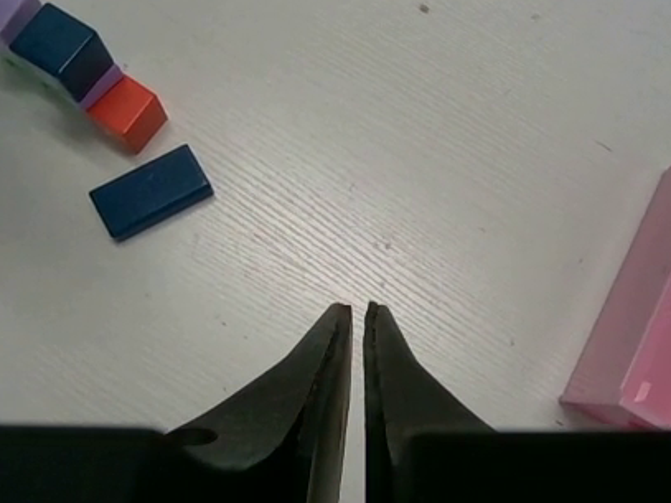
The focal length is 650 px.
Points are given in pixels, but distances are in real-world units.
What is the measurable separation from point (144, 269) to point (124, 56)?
0.428ft

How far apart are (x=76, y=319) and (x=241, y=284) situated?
9.0cm

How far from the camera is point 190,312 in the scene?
1.191 ft

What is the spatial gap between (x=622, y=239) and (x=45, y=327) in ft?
1.10

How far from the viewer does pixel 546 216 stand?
38.3cm

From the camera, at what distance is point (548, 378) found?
363 mm

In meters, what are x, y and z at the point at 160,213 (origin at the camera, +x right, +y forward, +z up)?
(-0.096, 0.364, 0.021)

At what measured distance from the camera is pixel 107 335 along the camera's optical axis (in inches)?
14.12

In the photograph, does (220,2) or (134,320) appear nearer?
(134,320)

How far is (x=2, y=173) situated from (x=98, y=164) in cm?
5.2

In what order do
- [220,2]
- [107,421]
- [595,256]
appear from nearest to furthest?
[107,421] < [595,256] < [220,2]

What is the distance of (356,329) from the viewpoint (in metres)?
0.13

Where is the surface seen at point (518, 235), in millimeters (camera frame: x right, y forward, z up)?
(110, 380, 10)

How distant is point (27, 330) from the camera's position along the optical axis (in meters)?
0.36

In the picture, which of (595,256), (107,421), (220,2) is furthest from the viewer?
(220,2)

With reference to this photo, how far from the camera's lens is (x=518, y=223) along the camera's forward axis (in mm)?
382

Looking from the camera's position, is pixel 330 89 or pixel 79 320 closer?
pixel 79 320

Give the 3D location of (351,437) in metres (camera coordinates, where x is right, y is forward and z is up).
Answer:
(0.002, 0.076, -0.022)

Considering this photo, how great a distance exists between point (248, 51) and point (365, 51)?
0.07 m

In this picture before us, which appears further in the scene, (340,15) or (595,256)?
(340,15)

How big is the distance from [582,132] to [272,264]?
210 millimetres

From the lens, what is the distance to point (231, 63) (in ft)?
1.30

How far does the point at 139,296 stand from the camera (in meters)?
0.36
